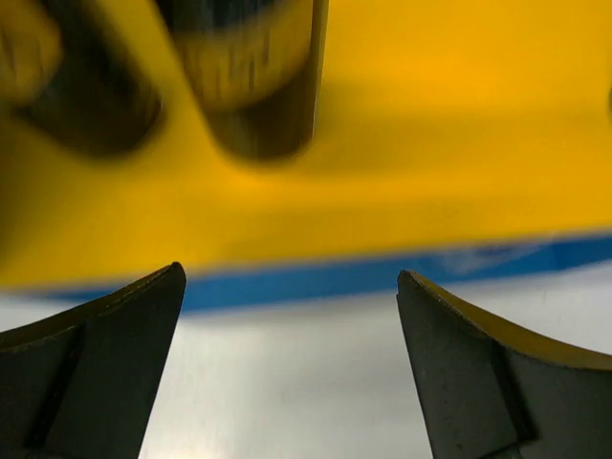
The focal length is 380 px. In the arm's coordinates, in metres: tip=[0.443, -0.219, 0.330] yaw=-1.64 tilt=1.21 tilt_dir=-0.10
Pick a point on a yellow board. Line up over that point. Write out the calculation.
Yellow board: at (464, 128)
Going straight down, the gripper lands at: (276, 331)
Error right in the image ≈ 0.098 m
Error up in the image ≈ 0.094 m
Image right, in the arm's axes = (cos(yaw), sin(yaw)) = (cos(-1.64), sin(-1.64)) = (-0.069, -0.998)
Image up, in the arm's axes = (-sin(yaw), cos(yaw)) = (0.998, -0.069)
Move = error right · image right + error up · image up = 0.098 · (-0.069, -0.998) + 0.094 · (0.998, -0.069) = (0.087, -0.104) m
Target = tip + move = (0.443, -0.219) + (0.087, -0.104) = (0.530, -0.323) m
Length of the move = √(0.087² + (-0.104)²) = 0.136 m
Already lined up (within 0.02 m)? 0.136 ≥ 0.02, so no
